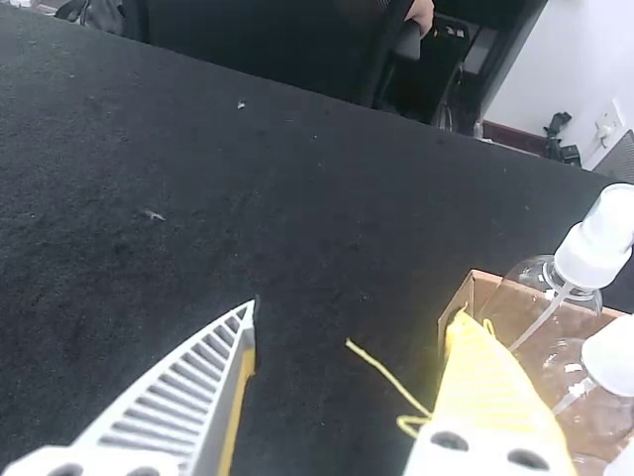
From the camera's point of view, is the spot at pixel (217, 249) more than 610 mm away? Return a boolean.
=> False
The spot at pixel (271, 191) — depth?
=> 329 mm.
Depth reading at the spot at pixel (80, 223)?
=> 283 mm.
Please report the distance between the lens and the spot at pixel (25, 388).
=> 217 mm.
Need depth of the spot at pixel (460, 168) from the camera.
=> 386 mm.
